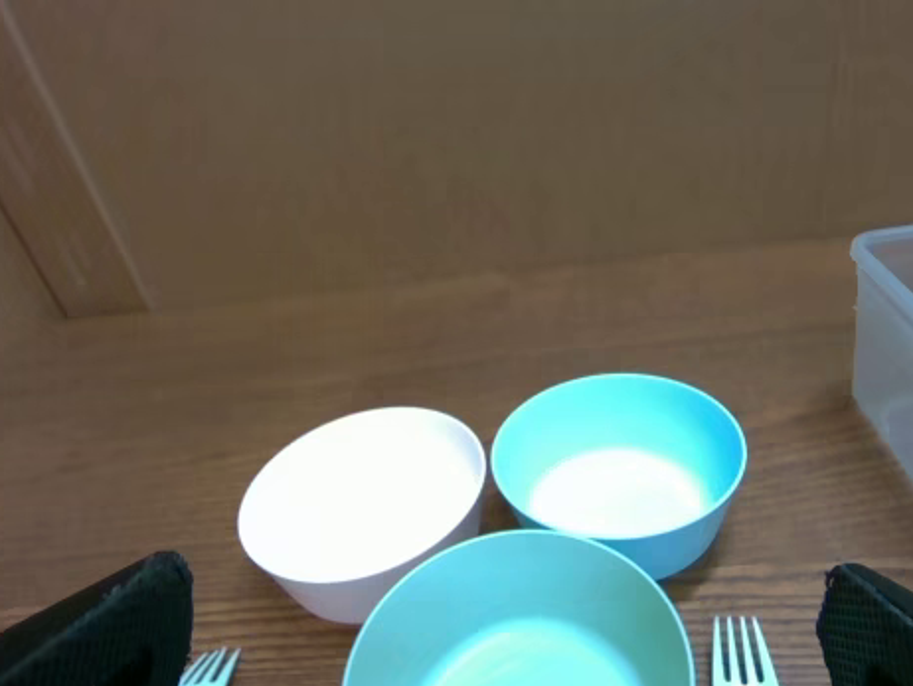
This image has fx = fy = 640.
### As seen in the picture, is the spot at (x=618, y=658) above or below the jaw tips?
Below

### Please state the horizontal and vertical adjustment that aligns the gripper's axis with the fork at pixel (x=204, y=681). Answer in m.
0.130 m left; 0.170 m down

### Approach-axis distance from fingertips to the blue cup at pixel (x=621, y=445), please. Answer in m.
0.240 m

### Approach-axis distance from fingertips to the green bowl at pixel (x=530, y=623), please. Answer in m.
0.125 m

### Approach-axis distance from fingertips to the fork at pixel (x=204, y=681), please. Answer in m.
0.111 m

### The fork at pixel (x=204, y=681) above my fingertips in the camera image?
No

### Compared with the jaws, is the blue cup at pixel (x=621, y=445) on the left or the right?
Right

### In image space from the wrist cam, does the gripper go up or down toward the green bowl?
Down

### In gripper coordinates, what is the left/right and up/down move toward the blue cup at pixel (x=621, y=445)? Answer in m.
0.063 m right; 0.136 m down

